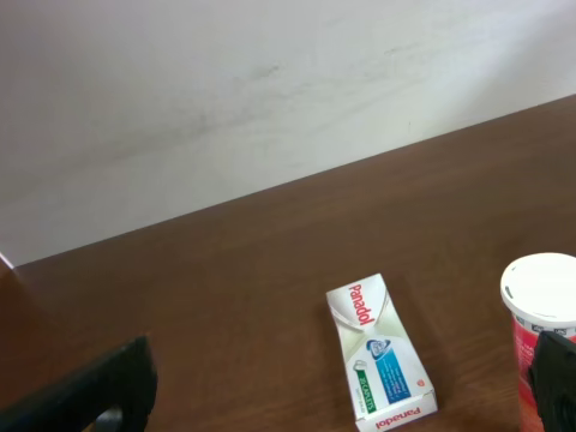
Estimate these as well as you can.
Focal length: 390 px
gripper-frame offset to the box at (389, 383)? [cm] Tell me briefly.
2.7cm right, 13.2cm down and 10.5cm forward to get there.

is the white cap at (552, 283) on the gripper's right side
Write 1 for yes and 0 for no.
1

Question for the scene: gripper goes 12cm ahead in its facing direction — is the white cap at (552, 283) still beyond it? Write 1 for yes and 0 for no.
0

